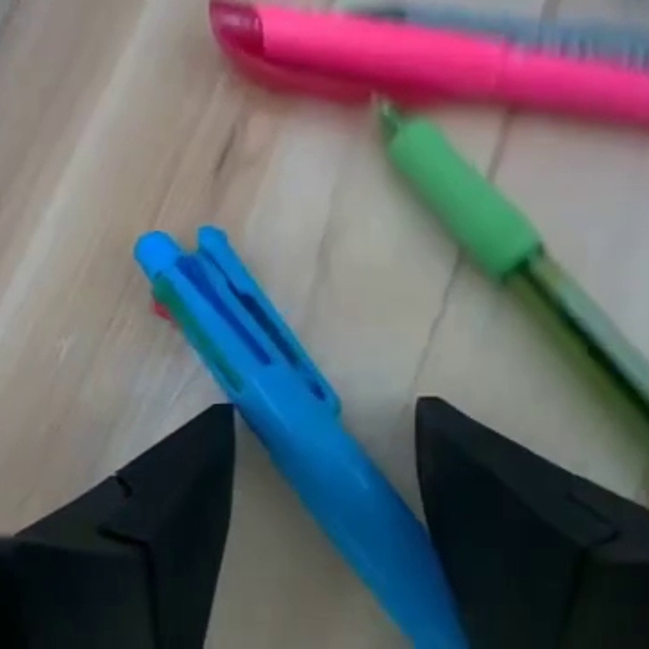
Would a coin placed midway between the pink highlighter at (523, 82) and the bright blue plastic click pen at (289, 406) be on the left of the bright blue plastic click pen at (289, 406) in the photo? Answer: no
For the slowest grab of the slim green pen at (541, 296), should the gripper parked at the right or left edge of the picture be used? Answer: left
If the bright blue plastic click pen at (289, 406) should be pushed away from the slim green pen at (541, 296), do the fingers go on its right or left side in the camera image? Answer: right
